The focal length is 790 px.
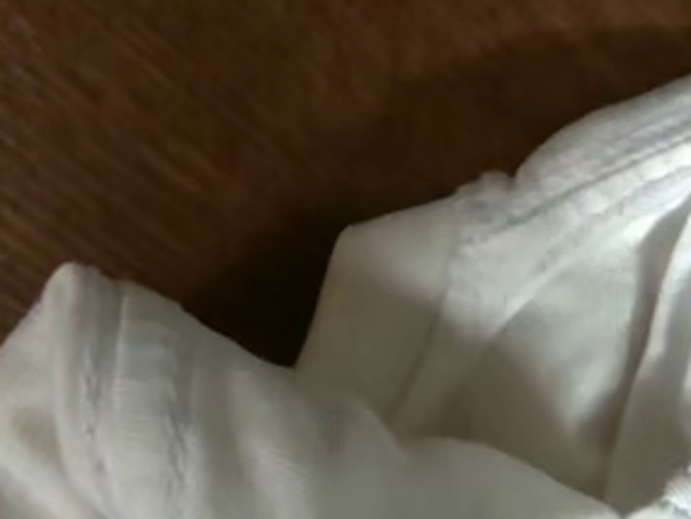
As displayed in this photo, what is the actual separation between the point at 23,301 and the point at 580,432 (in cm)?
8.4

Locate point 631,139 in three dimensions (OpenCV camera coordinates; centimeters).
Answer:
(4.2, -1.8, 11.7)

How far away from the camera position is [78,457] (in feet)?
0.317

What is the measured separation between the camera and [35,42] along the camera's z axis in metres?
0.108

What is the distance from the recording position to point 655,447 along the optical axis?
4.75 inches

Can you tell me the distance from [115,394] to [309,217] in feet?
0.121

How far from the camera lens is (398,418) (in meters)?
0.113

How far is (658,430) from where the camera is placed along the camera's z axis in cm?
12.1

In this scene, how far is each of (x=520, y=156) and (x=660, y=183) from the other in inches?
0.85

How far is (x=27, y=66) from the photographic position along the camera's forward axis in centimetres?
10.7

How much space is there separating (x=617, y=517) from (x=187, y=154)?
8.3 centimetres

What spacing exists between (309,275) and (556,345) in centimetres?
3.9

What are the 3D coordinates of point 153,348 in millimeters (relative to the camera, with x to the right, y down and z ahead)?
(-24, 11, 99)

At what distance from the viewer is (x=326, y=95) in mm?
114

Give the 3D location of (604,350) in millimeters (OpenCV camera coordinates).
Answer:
(40, 14, 121)

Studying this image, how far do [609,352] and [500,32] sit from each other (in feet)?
0.168

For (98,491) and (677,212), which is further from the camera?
(677,212)

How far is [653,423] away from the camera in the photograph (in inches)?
4.76

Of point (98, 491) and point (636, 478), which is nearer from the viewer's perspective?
point (98, 491)

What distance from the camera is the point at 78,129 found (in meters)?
0.109
